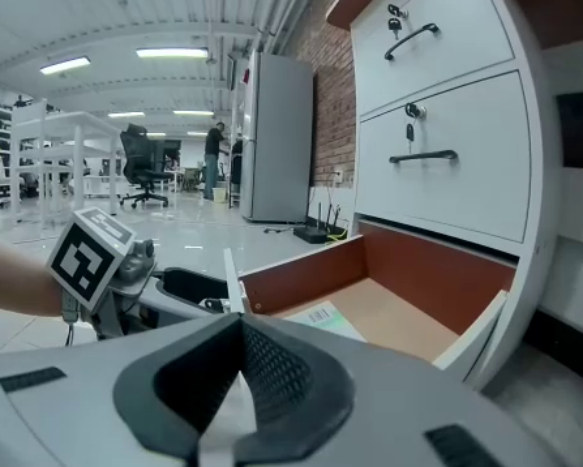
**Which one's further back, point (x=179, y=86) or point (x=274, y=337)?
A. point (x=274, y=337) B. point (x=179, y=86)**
B.

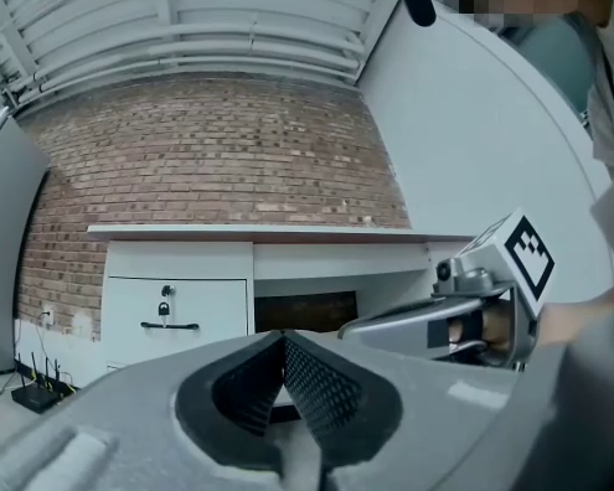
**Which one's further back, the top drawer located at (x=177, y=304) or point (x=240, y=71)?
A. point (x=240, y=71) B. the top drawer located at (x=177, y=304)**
A.

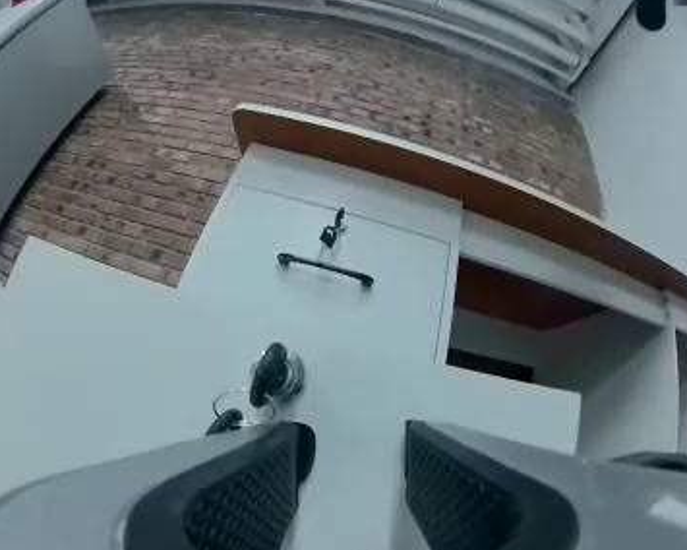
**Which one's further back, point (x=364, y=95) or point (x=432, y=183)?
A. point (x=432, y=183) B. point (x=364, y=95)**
B.

